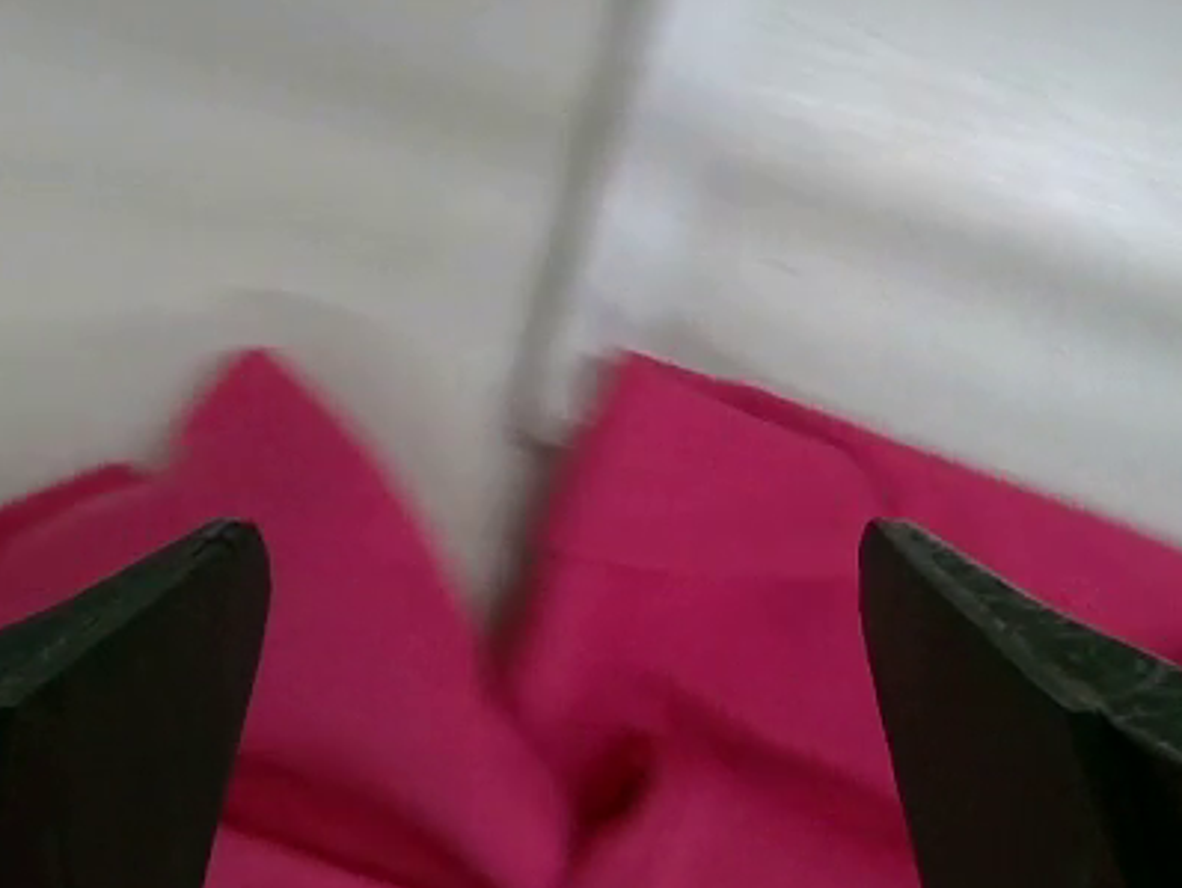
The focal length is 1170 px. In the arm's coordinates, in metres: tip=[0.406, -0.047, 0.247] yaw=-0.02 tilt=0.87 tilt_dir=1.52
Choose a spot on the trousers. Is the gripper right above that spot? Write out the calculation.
Trousers: pixel (773, 699)
Spot straight below the gripper: (564, 451)
Error right in the picture ≈ 0.064 m
Error up in the picture ≈ -0.077 m
Picture right, in the arm's axes = (cos(yaw), sin(yaw)) = (cos(-0.02), sin(-0.02)) = (1.000, -0.020)
Picture up, in the arm's axes = (-sin(yaw), cos(yaw)) = (0.020, 1.000)
Move = error right × picture right + error up × picture up = 0.064 × (1.000, -0.020) + (-0.077) × (0.020, 1.000) = (0.062, -0.078) m
Target = tip + move = (0.406, -0.047) + (0.062, -0.078) = (0.468, -0.125) m
Distance to move = √(0.062² + (-0.078)²) = 0.100 m
Lined up (within 0.02 m)? 0.100 ≥ 0.02, so no
